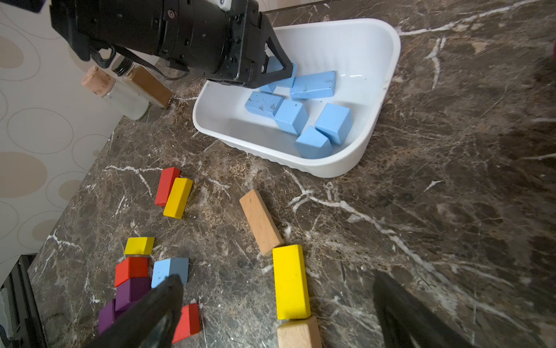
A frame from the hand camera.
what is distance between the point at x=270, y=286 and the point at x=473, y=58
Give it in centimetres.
31.8

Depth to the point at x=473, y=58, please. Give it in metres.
0.209

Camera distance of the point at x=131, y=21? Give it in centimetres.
13.8

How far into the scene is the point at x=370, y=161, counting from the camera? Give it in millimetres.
216

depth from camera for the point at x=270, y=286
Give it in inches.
8.4

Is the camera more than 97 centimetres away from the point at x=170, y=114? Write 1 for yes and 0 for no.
0

